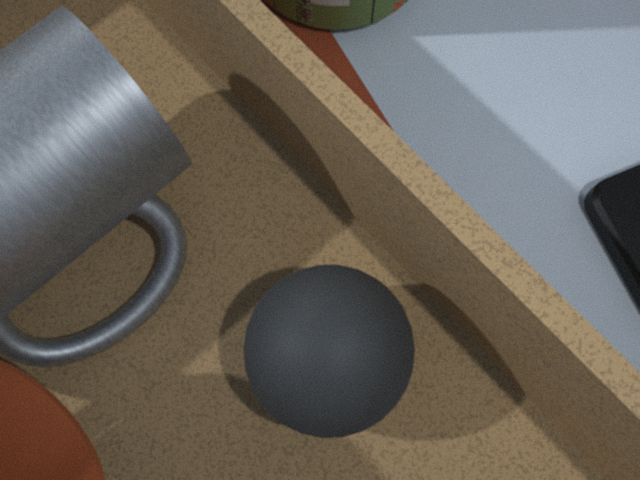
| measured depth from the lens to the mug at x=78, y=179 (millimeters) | 190 |
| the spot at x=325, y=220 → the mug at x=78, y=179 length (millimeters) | 99 |
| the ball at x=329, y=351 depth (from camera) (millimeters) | 186 |
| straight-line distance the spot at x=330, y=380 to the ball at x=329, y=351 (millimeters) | 8 |
